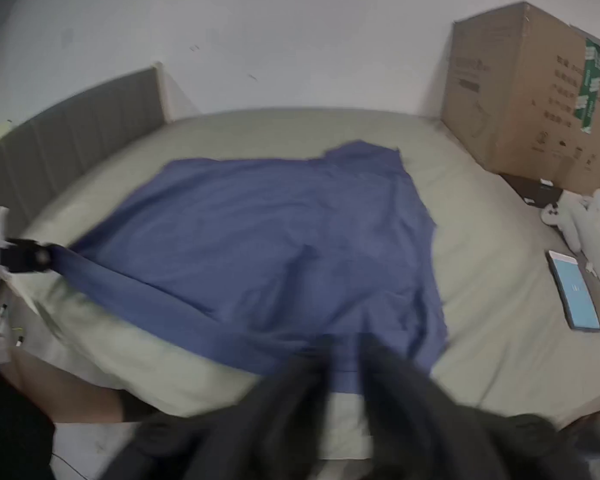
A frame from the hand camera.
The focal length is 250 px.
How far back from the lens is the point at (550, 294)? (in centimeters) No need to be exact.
The camera is 22 centimeters from the point at (550, 294).
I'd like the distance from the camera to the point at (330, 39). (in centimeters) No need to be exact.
Close to 86 centimeters.
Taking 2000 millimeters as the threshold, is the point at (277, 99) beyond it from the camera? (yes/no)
No.
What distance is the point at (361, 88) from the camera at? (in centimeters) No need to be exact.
Somewhere near 98 centimeters.
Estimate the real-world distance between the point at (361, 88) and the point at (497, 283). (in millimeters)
It comes to 1062 millimeters.
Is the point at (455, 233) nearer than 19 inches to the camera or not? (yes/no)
Yes.
